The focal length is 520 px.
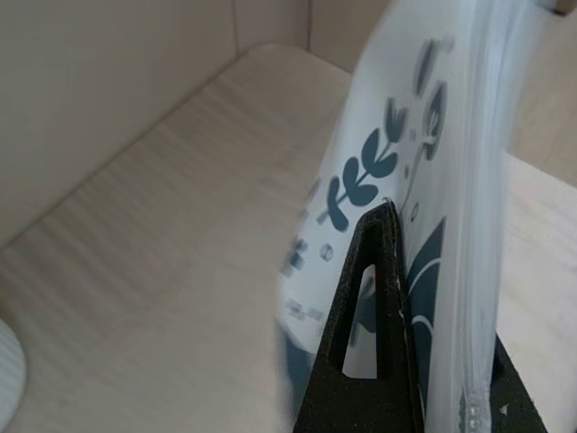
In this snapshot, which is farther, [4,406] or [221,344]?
[221,344]

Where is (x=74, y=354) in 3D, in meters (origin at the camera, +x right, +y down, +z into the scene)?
(-0.122, 0.080, 0.314)

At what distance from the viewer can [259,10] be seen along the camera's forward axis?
0.447 m

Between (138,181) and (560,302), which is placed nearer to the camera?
(560,302)

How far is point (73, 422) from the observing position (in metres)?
0.292

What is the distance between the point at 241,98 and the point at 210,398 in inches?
9.65

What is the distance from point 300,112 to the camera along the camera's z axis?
1.415ft

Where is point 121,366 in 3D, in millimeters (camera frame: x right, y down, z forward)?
(-96, 87, 311)

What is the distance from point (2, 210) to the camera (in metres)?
0.342

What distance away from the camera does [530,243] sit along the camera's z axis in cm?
35.6

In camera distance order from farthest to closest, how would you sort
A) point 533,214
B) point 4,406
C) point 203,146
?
point 203,146
point 533,214
point 4,406

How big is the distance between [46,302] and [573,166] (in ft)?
4.549

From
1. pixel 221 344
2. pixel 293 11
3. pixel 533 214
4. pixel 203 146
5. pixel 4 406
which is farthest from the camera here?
pixel 293 11

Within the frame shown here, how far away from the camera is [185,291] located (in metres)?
0.340

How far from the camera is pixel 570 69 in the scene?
1.547 m

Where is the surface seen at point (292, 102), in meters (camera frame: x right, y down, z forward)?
(0.005, -0.095, 0.438)

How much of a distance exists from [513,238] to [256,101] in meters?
0.232

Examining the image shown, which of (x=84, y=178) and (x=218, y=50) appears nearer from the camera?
(x=84, y=178)

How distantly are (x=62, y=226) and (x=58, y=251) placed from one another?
20 millimetres

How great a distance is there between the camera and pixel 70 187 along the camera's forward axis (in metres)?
0.380

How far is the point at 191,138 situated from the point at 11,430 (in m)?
0.227

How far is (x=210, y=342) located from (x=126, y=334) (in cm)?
4.9

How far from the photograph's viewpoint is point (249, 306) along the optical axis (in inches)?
13.13
